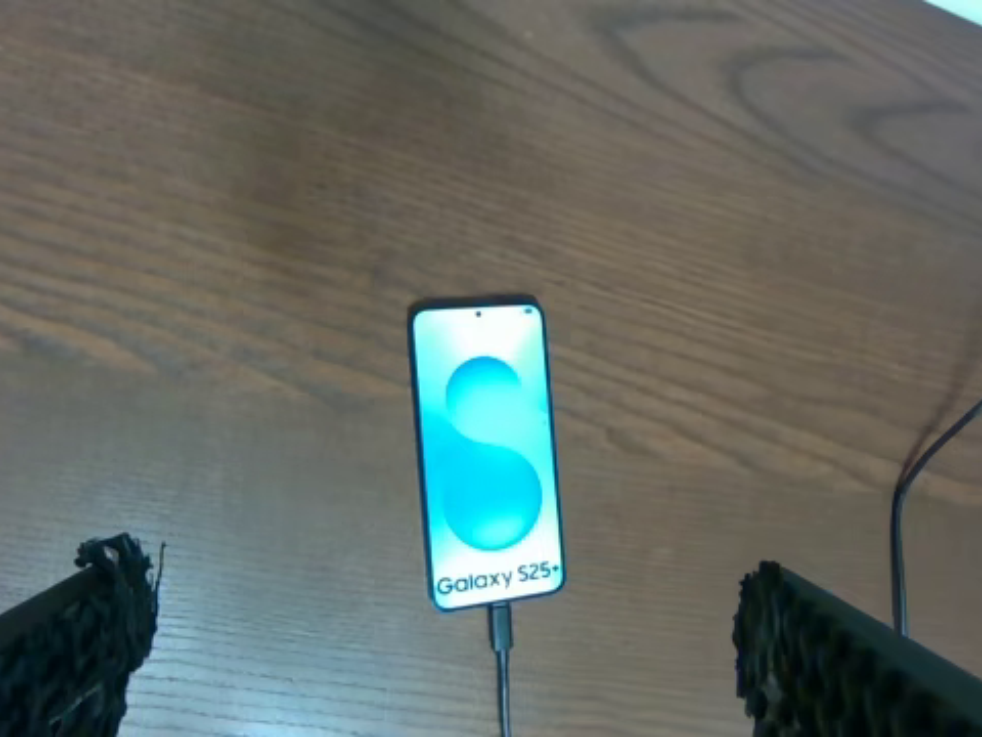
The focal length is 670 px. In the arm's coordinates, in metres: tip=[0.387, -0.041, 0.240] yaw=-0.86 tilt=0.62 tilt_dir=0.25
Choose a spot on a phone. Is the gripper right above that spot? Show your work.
Phone: at (477, 336)
Spot straight below the gripper: (292, 477)
Gap right in the image ≈ 0.094 m
Gap up in the image ≈ 0.074 m
Image right, in the arm's axes = (cos(yaw), sin(yaw)) = (cos(-0.86), sin(-0.86)) = (0.652, -0.758)
Image up, in the arm's axes = (-sin(yaw), cos(yaw)) = (0.758, 0.652)
Move = gap right × image right + gap up × image up = 0.094 × (0.652, -0.758) + 0.074 × (0.758, 0.652) = (0.117, -0.023) m
Goal = tip + move = (0.387, -0.041) + (0.117, -0.023) = (0.504, -0.064) m
Length of the move = √(0.117² + (-0.023)²) = 0.119 m
Lined up (within 0.02 m)? 0.119 ≥ 0.02, so no
